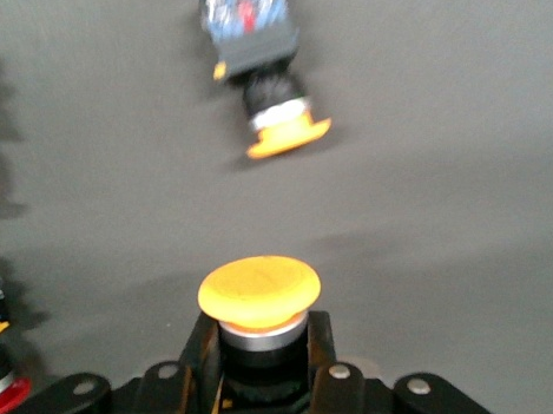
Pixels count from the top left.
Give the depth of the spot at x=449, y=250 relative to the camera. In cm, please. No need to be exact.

Along the camera's viewing axis, the spot at x=449, y=250 is 24 centimeters out.

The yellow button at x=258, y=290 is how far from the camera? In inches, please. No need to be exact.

The camera is separated from the yellow button at x=258, y=290 by 6 inches.

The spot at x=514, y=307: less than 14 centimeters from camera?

no

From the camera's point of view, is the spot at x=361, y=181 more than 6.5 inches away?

yes

